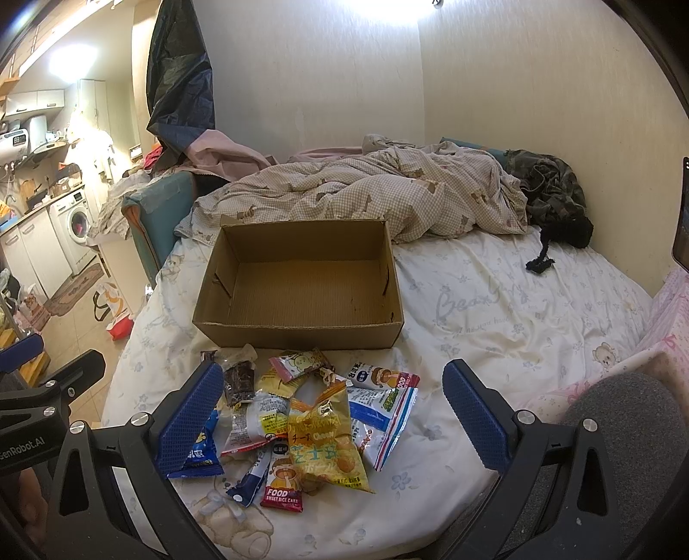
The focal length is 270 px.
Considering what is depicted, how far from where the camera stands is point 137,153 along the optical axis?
257.7 centimetres

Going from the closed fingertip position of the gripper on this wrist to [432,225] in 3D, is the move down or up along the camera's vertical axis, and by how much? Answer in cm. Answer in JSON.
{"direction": "up", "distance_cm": 18.5}

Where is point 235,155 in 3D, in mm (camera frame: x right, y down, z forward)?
(-447, -597, 1048)

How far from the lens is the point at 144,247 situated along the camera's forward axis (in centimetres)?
59.8

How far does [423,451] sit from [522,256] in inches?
22.78

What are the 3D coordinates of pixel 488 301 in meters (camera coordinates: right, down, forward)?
(0.282, 0.028, 0.423)

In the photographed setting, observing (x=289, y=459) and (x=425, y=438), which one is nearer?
(x=289, y=459)

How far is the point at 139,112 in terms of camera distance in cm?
110.6

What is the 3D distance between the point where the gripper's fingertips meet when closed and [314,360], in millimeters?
227

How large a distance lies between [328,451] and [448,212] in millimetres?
609

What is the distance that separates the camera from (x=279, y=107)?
4.737 feet

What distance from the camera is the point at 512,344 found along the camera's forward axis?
0.334 m

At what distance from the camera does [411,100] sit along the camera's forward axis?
1.511 metres

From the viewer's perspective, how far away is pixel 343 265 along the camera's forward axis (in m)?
0.485

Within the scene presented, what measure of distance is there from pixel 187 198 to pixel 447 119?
5.207 feet

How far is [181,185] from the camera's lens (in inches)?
31.15

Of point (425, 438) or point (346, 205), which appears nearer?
point (425, 438)

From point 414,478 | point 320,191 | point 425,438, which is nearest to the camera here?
point 414,478

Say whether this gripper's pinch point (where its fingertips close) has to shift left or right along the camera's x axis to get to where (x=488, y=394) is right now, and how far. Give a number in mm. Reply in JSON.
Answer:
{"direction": "right", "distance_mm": 54}

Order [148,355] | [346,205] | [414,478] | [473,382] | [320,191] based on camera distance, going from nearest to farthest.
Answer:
[473,382]
[414,478]
[148,355]
[346,205]
[320,191]

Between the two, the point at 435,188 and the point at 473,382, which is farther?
the point at 435,188

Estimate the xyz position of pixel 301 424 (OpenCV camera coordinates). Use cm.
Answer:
(-3.0, 12.9, 22.4)

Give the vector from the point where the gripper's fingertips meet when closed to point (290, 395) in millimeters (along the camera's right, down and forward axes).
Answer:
(-51, 89, 156)

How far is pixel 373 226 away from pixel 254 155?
0.993 m

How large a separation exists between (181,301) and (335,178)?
1.848 ft

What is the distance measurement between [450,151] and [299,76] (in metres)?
1.115

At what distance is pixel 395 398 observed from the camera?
0.262 meters
